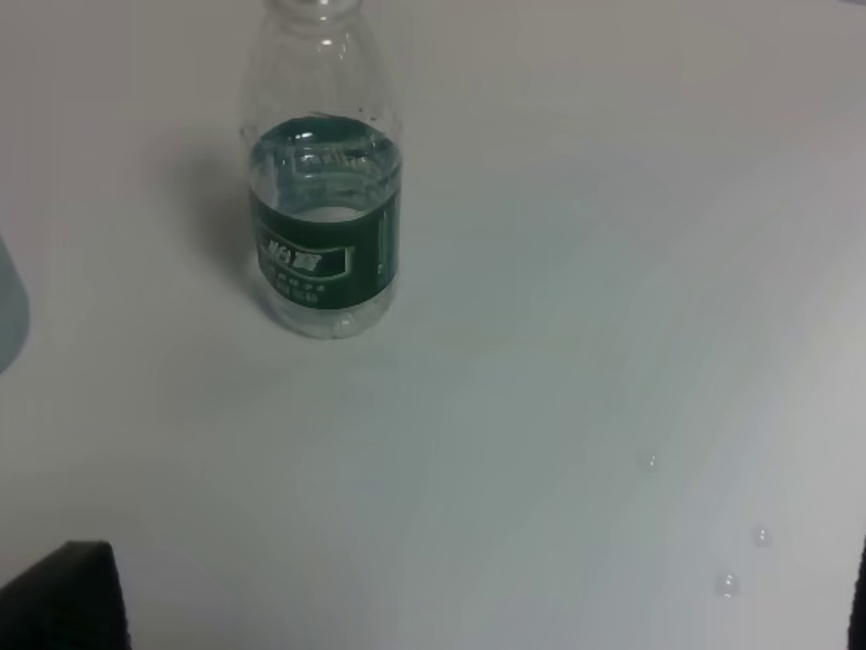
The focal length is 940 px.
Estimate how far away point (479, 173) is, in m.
0.476
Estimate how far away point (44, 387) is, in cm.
37.3
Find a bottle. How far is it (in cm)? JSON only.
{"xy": [321, 131], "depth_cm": 32.7}
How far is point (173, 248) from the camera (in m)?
0.424
